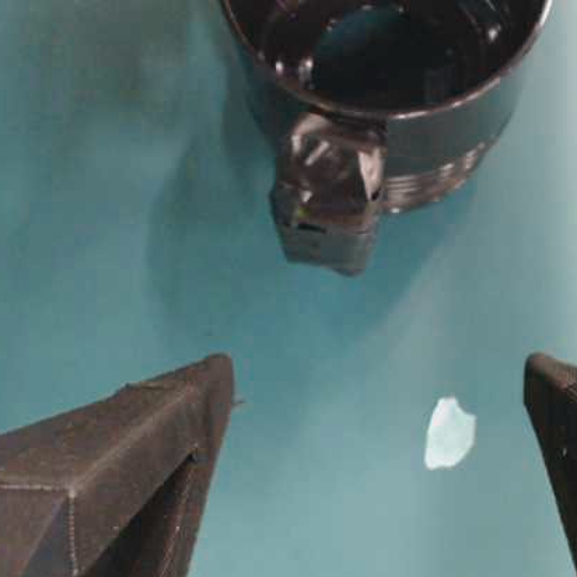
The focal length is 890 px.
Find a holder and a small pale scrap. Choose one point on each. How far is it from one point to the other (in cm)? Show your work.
Holder: pixel (383, 83), depth: about 24.9 cm
Small pale scrap: pixel (448, 433), depth: about 23.4 cm
Gap across the image: about 9.8 cm
Depth gap = 24.9 - 23.4 = 1.5 cm
Distance = sqrt(gap across the image^2 + depth gap^2) = sqrt(9.8^2 + 1.5^2) = 9.9 cm
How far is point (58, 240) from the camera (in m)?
0.243
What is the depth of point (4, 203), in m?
0.245
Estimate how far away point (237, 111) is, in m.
0.252
